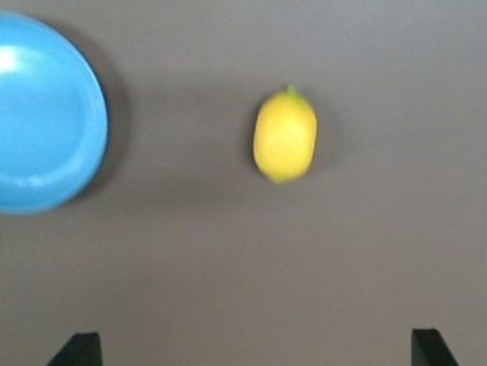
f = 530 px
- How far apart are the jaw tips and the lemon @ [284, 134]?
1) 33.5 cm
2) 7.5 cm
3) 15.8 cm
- 1) 33.5 cm
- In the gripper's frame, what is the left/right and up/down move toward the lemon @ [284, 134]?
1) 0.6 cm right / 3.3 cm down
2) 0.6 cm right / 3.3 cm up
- 2) 0.6 cm right / 3.3 cm up
